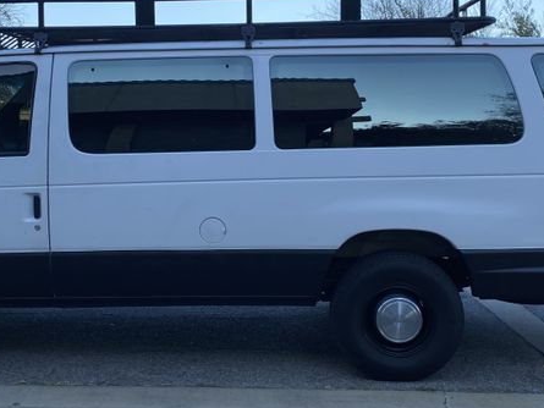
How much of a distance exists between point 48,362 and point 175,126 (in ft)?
6.48

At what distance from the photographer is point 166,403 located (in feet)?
16.6

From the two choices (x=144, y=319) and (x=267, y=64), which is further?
(x=144, y=319)

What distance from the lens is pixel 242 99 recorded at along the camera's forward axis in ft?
17.4

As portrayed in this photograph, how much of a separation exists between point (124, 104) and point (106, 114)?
128 mm

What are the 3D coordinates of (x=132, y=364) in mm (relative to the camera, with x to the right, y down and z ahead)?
(-976, 1119, 5840)

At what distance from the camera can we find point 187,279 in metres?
5.34

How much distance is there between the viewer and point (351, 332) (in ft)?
17.6

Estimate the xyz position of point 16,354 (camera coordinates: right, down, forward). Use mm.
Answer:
(-1861, 1098, 6030)

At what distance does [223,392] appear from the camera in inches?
208

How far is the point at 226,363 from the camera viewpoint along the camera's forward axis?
5.89 meters

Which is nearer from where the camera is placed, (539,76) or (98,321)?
(539,76)

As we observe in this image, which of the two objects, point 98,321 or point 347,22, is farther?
point 98,321

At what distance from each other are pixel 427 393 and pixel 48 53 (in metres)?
3.26

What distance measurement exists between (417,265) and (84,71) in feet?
8.11

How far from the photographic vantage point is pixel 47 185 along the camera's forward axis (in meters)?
5.23

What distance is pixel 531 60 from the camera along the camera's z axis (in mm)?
5349

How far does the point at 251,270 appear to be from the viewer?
5334 millimetres

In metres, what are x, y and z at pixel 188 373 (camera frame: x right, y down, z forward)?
(-0.56, 1.14, 5.67)

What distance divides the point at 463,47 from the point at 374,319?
1.84m

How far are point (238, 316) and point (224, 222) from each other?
2.05 m
